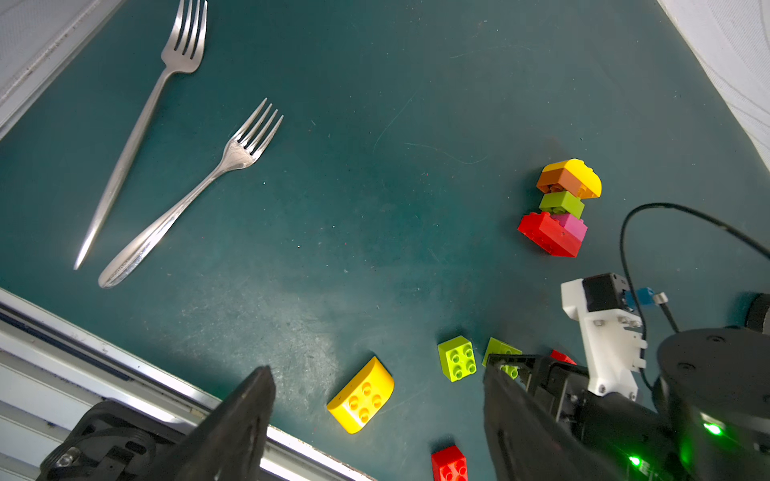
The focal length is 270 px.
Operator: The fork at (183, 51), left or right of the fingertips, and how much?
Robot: 17.0 cm left
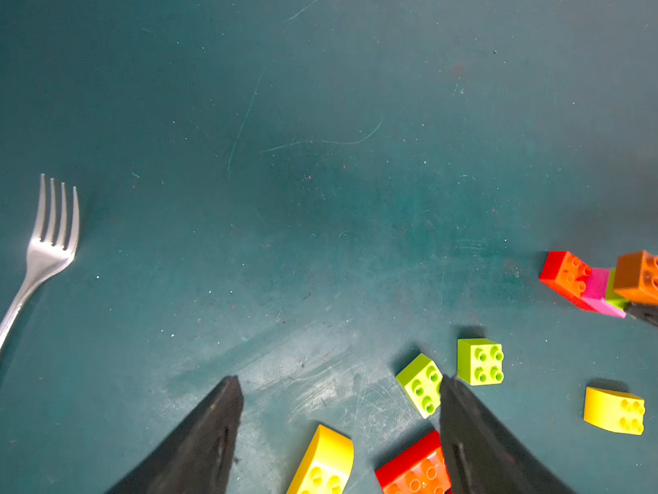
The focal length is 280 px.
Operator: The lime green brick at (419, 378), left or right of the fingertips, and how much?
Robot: 6.2 cm right
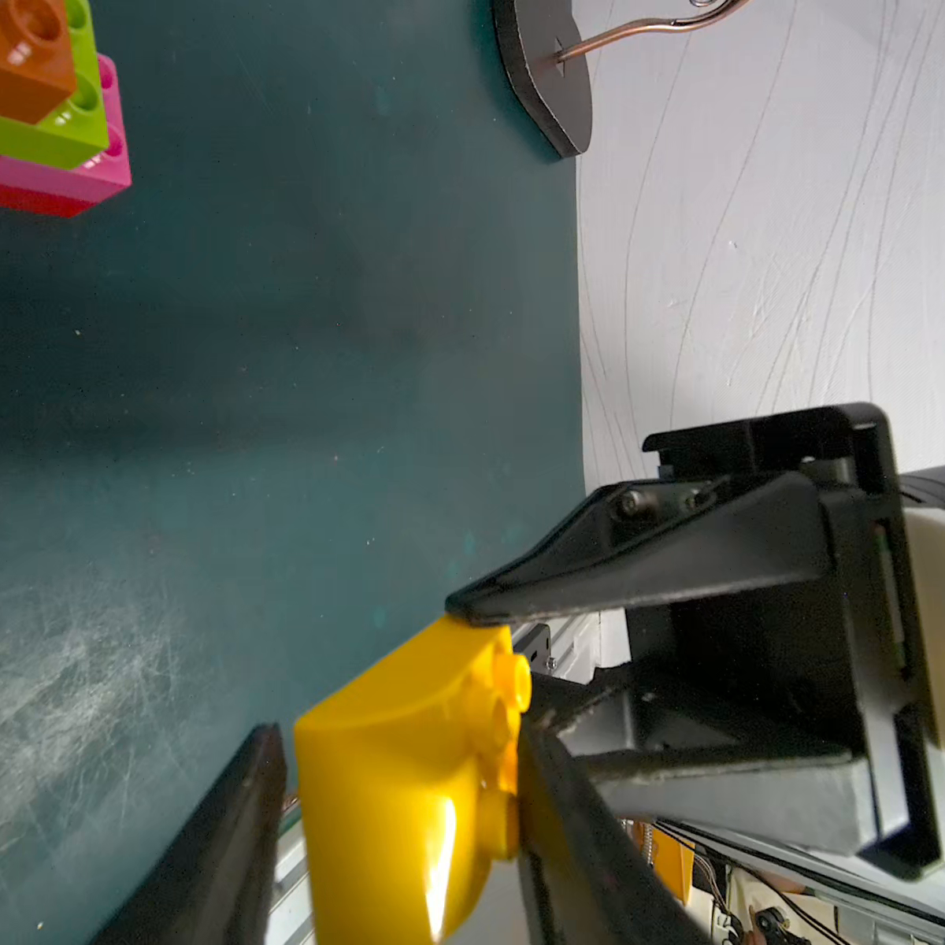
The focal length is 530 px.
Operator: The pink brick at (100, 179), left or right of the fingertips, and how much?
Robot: 8.4 cm left
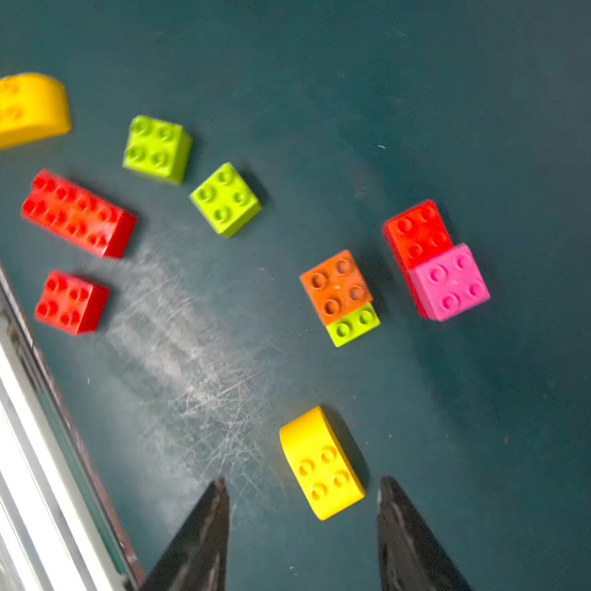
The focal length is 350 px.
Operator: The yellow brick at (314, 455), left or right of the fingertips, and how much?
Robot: 1.5 cm right
